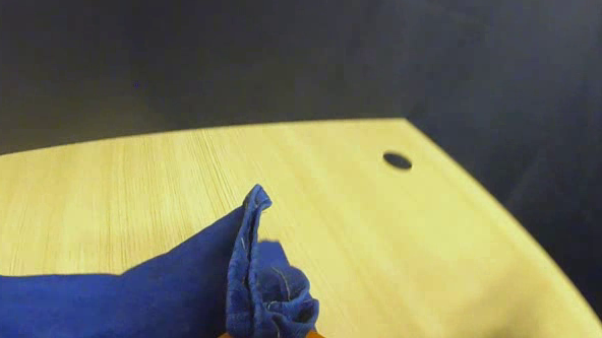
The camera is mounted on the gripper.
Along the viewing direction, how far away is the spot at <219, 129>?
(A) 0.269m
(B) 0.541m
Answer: B
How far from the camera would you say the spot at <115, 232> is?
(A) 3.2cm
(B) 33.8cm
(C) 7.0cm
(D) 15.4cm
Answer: B
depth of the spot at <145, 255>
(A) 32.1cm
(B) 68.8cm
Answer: A
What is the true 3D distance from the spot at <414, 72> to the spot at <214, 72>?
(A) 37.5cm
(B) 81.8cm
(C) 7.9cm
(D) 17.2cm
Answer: A
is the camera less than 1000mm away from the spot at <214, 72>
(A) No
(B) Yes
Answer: B
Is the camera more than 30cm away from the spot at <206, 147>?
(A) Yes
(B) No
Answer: A
